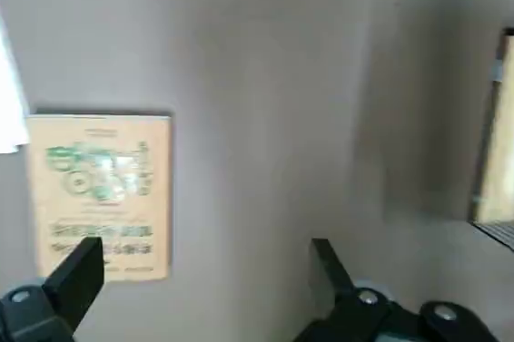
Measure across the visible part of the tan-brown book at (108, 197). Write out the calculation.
Real span ≈ 17.7 cm
Opposite edges: (32, 197), (171, 197)
Span in pixels = 171 − 32 = 139 px
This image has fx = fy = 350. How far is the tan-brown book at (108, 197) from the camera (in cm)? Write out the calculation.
Depth = focal length × real span ÷ span in pixels = 350 × 17.7 ÷ 139 = 44.6 cm
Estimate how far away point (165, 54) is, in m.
0.43
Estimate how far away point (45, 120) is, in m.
0.43
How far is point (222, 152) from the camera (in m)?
0.47
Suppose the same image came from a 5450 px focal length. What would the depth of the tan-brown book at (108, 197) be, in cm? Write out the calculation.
Depth = focal length × real span ÷ span in pixels = 5450 × 17.7 ÷ 139 = 694.0 cm
